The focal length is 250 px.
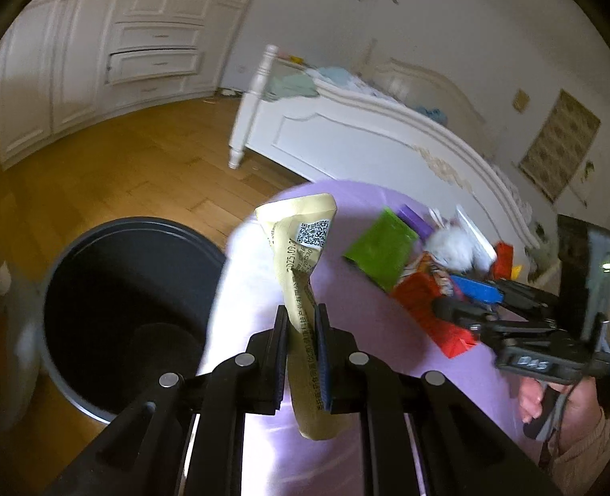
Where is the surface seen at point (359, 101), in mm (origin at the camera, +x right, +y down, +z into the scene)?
(228, -608, 884)

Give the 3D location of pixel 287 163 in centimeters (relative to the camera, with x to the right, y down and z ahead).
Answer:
(-8.7, -42.6, 119.8)

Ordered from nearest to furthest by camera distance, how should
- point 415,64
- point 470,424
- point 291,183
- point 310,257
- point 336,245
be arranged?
point 470,424, point 310,257, point 336,245, point 291,183, point 415,64

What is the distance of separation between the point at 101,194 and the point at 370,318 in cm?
116.2

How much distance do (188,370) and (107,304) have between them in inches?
7.87

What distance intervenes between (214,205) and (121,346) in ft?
2.568

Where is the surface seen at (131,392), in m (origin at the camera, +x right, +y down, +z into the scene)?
(-0.314, 0.260, 0.306)

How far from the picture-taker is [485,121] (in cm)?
211.5

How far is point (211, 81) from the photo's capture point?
6.449 feet

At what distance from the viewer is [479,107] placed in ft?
6.776

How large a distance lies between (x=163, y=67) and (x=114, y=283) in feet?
6.350

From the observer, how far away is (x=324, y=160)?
1125mm

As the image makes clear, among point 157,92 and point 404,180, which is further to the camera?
point 157,92

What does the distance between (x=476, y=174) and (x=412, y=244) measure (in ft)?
2.877

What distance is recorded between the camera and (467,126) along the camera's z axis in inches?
88.85

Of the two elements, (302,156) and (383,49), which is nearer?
(302,156)

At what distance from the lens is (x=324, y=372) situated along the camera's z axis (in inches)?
3.14

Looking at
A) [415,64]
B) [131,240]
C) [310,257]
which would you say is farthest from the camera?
[415,64]

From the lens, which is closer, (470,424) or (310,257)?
(470,424)

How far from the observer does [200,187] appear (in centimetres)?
107.3

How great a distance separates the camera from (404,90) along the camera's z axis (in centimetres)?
232.7

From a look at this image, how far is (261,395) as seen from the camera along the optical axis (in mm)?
66

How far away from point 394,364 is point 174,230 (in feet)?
1.021
